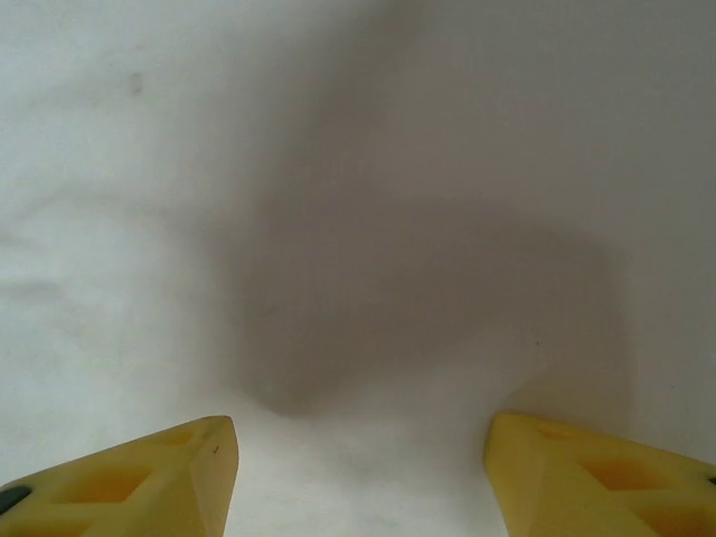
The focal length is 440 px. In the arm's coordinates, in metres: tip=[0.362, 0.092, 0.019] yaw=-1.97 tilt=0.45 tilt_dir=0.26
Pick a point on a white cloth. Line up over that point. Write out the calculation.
White cloth: pixel (356, 228)
Where the gripper would land: (373, 423)
Gap right in the image ≈ -0.003 m
Gap up in the image ≈ 0.043 m
Image right, in the arm's axes = (cos(yaw), sin(yaw)) = (cos(-1.97), sin(-1.97)) = (-0.389, -0.921)
Image up, in the arm's axes = (-sin(yaw), cos(yaw)) = (0.921, -0.389)
Move = gap right × image right + gap up × image up = -0.003 × (-0.389, -0.921) + 0.043 × (0.921, -0.389) = (0.041, -0.014) m
Goal = tip + move = (0.362, 0.092) + (0.041, -0.014) = (0.403, 0.078) m
Distance to move = √(0.041² + (-0.014)²) = 0.043 m
Lined up before the move (within 0.02 m)? 0.043 ≥ 0.02, so no
